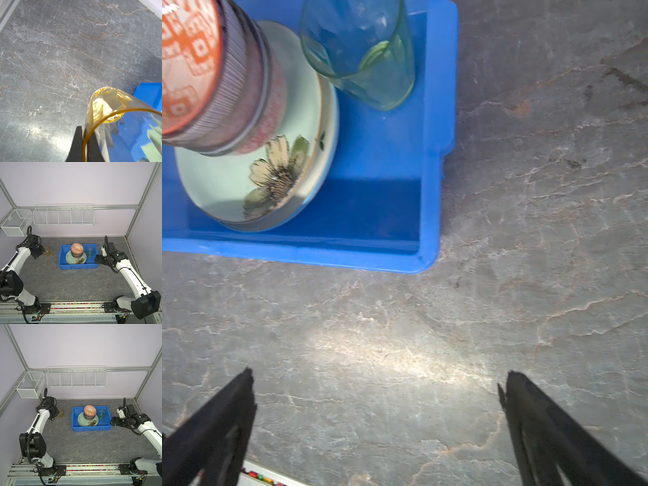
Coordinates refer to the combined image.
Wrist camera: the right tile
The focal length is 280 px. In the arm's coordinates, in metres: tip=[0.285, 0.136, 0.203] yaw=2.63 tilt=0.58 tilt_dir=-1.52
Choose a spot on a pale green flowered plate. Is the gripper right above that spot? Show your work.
Pale green flowered plate: at (275, 174)
Spot straight below the gripper: (438, 288)
Offset right in the image ≈ -0.165 m
Offset up in the image ≈ 0.109 m
Image right, in the arm's axes = (cos(yaw), sin(yaw)) = (cos(2.63), sin(2.63)) = (-0.872, 0.490)
Image up, in the arm's axes = (-sin(yaw), cos(yaw)) = (-0.490, -0.872)
Move = offset right × image right + offset up × image up = -0.165 × (-0.872, 0.490) + 0.109 × (-0.490, -0.872) = (0.090, -0.176) m
New position = tip + move = (0.285, 0.136) + (0.090, -0.176) = (0.375, -0.040) m
Distance to move = √(0.090² + (-0.176)²) = 0.198 m
Lined up (within 0.02 m)? 0.198 ≥ 0.02, so no
